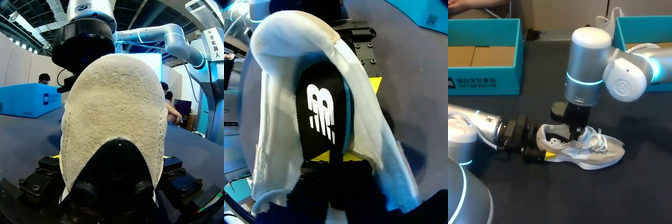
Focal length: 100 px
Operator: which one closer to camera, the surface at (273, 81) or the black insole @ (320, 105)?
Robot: The surface at (273, 81).
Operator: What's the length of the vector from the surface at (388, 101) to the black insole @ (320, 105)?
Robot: 89 millimeters.
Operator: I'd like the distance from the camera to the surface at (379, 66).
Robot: 124 millimeters.
